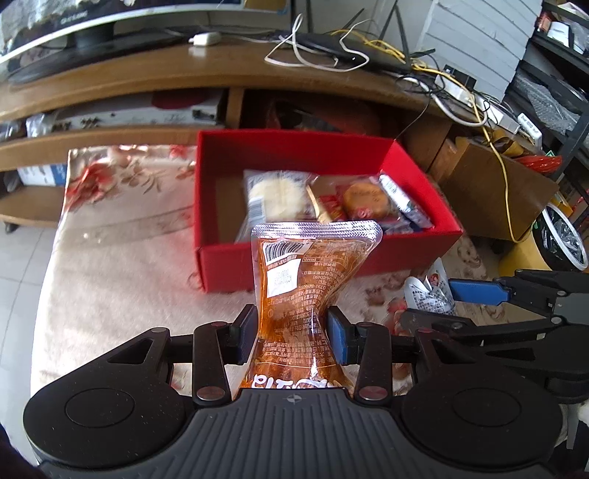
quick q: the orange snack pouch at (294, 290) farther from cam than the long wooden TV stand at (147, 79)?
no
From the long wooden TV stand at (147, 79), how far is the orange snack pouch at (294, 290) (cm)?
31.7 cm
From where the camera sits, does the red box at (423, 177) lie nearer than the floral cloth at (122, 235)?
no
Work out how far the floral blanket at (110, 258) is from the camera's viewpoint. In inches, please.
9.6 in
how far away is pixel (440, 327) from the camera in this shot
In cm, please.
14.2 cm
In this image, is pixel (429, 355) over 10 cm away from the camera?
no
